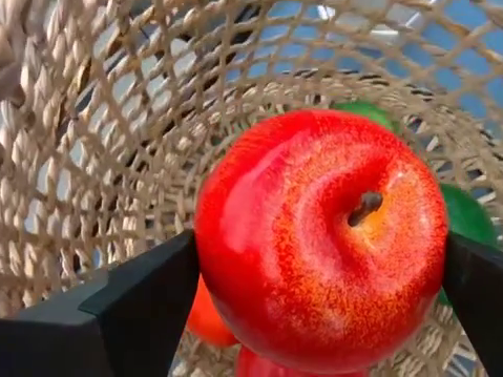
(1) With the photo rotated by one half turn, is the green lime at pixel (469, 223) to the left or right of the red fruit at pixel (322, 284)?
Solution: left
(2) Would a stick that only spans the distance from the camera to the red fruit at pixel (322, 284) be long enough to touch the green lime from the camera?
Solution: no
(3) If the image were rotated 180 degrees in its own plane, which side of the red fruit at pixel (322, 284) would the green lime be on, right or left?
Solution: left
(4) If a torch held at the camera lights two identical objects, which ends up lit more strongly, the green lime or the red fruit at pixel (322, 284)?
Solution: the red fruit
